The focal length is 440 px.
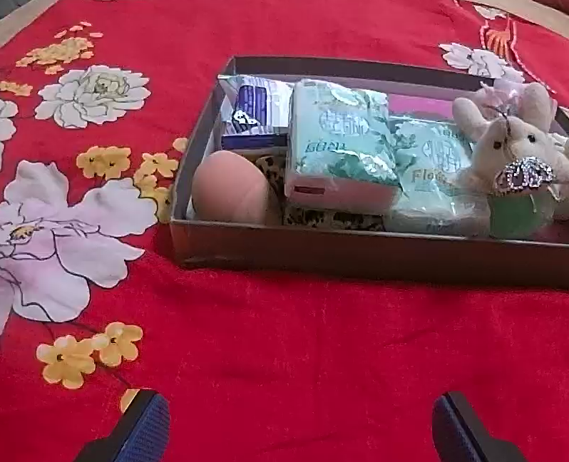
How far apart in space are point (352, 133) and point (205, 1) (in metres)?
0.44

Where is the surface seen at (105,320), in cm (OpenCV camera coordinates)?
(-8.7, 4.1, 19.6)

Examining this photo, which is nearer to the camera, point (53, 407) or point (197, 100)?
point (53, 407)

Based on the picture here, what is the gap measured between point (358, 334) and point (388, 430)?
0.163 ft

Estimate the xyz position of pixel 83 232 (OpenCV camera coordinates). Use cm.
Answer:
(-11.7, -0.1, 23.9)

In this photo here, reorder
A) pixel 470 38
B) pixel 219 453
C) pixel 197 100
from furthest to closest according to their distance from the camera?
1. pixel 470 38
2. pixel 197 100
3. pixel 219 453

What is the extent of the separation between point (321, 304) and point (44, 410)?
142 millimetres

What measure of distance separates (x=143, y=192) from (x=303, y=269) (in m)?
0.12

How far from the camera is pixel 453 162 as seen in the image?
225mm

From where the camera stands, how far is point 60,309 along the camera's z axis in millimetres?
191

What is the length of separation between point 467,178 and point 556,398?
0.411ft

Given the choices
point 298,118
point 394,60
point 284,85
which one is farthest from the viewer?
point 394,60

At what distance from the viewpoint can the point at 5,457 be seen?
0.15 metres

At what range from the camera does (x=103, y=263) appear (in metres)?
0.21

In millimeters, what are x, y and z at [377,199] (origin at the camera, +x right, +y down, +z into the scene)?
(43, -15, 204)

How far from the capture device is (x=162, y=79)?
14.88 inches

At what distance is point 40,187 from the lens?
279 millimetres

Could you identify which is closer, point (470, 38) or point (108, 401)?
point (108, 401)

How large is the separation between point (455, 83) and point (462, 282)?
0.24 metres

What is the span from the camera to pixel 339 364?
194mm

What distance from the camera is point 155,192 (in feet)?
0.89

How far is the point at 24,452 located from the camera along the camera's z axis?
0.495ft

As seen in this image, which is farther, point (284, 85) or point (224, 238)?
point (284, 85)
